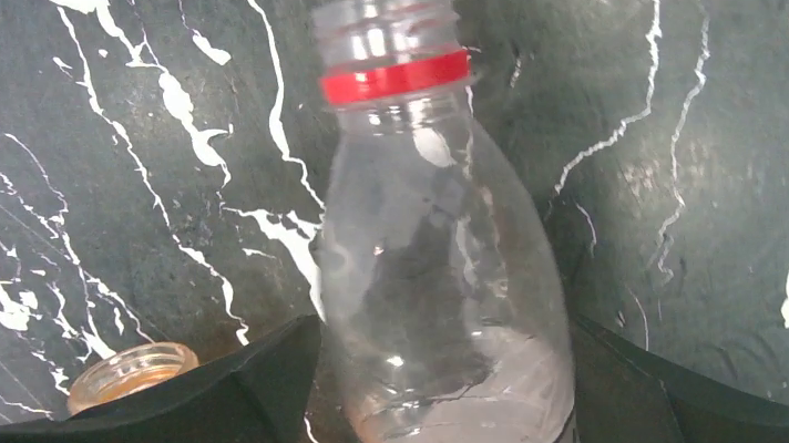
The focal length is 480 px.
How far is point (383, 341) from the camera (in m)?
0.117
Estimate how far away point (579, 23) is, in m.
0.121
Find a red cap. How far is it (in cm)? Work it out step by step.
Position in the image: (355, 86)
Edge pixels: (323, 92), (469, 65)
Size in pixels = sqrt((469 - 323)**2 + (92 - 65)**2) = 148 px
Physical size ~ 3.5 cm
Depth = focal length * physical size / size in pixels = 480 * 3.5 / 148 = 11.4 cm
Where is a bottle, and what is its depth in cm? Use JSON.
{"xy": [449, 349], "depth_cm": 11.7}
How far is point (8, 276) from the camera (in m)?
0.179
